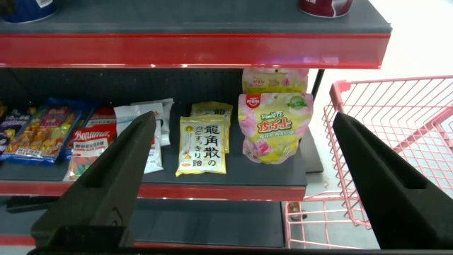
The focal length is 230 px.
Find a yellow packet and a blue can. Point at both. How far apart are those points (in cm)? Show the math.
Yellow packet: at (202, 128), depth ≈ 66.4 cm
Blue can: at (37, 13), depth ≈ 28.7 cm
Gap across the image ≈ 22.0 cm
Depth gap = 66.4 - 28.7 = 37.7 cm
Total distance = sqrt(gap across the image^2 + depth gap^2) = sqrt(22.0^2 + 37.7^2) = 43.6 cm
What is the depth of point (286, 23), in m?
0.26
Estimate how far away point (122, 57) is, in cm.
27.8
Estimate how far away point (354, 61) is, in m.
0.27
